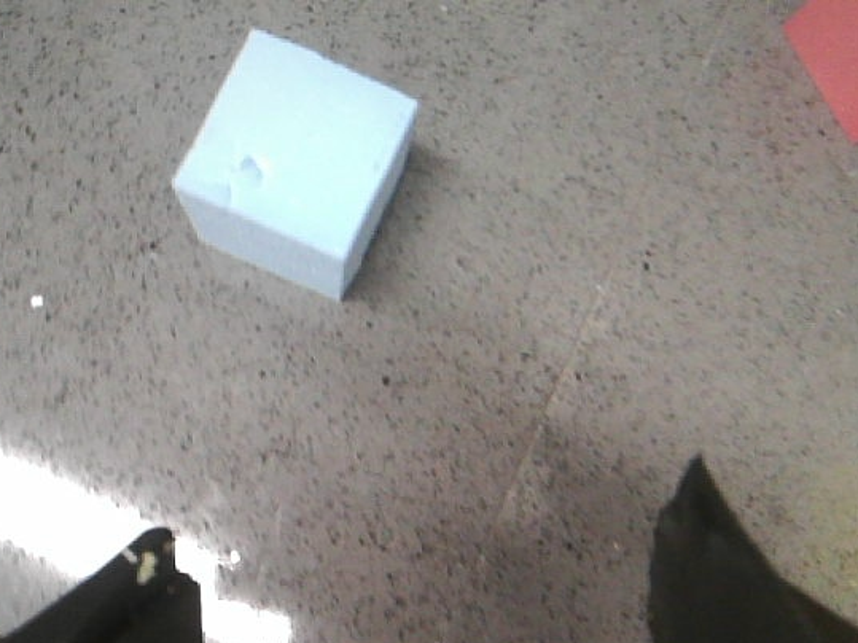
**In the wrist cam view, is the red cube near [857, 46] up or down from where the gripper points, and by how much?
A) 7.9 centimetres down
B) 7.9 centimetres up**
B)

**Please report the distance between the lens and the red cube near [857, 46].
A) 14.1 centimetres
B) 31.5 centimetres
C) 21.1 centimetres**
B)

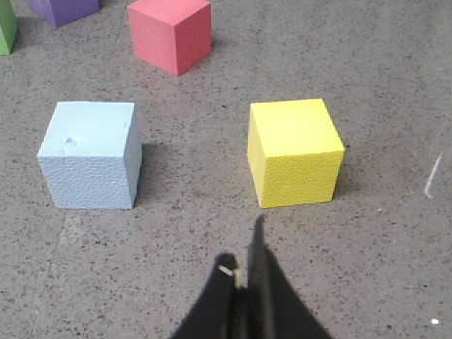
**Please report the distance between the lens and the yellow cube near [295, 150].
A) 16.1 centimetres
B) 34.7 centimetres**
B)

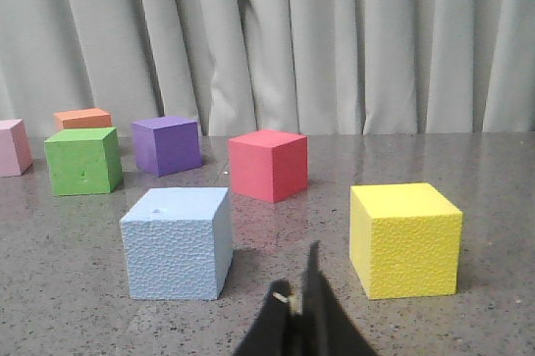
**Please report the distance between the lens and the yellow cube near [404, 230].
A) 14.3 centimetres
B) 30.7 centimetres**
B)

